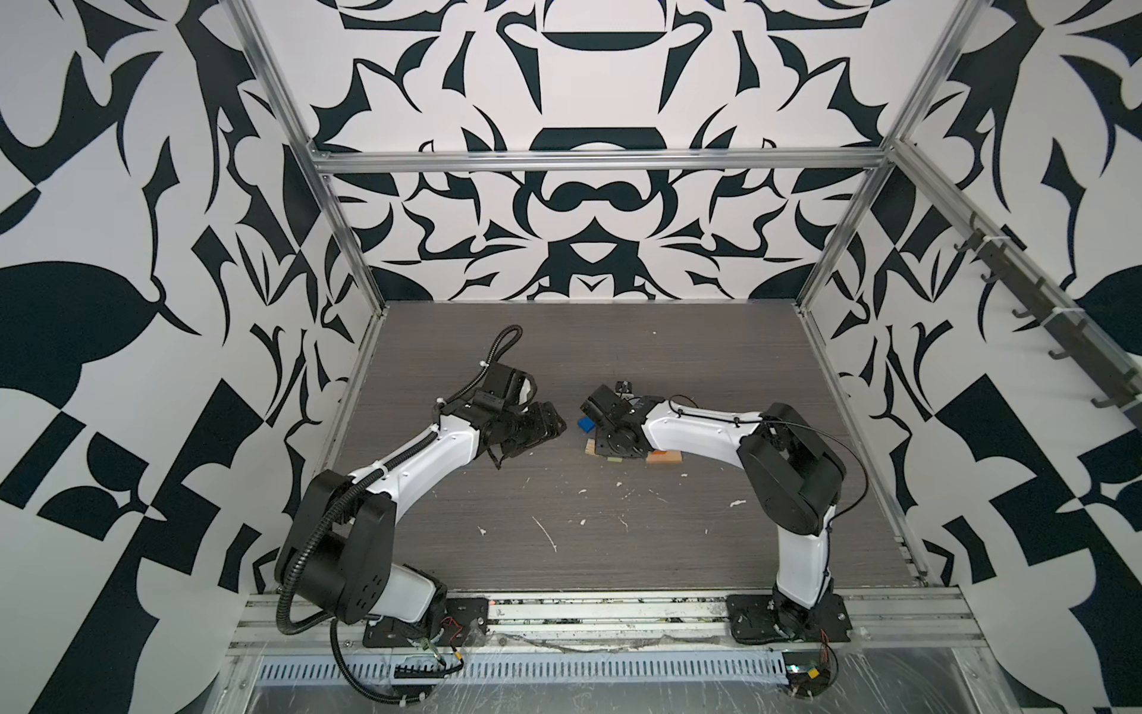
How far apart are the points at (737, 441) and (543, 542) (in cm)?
47.2
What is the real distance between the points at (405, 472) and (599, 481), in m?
0.498
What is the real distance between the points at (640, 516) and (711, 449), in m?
0.349
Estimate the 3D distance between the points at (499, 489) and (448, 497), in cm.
10.1
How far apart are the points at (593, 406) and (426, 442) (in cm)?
31.2
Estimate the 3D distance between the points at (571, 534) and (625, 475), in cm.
16.0
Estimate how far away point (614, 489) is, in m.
0.906
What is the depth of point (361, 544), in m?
0.430
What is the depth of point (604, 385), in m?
0.780
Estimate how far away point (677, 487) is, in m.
0.912
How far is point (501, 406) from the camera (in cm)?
69.4
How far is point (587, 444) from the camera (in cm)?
95.4
